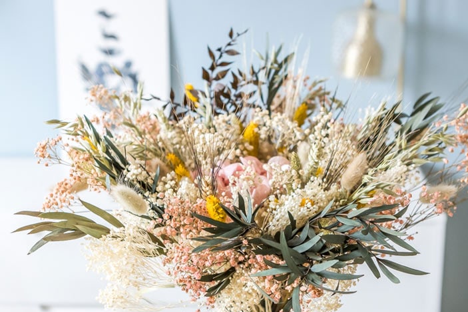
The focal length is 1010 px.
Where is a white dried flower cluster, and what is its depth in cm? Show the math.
Position in the image: (127, 267)
Endpoints: (108, 233), (151, 310)
Apparent span = √((151 - 108)² + (310 - 233)²) = 88 px
Real span ≈ 8.6 cm
Depth = focal length × real span / apparent span = 1010 × 8.6 / 88 = 98.7 cm
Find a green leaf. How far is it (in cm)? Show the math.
Position in the image: (64, 217)
Endpoints: (39, 214), (92, 221)
Apparent span = √((92 - 39)² + (221 - 214)²) = 53 px
Real span ≈ 5.1 cm
Depth = focal length × real span / apparent span = 1010 × 5.1 / 53 = 97.2 cm
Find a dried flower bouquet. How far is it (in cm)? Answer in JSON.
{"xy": [255, 187], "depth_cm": 97.4}
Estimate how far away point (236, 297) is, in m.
0.98
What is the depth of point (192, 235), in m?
0.95
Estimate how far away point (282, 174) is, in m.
0.96
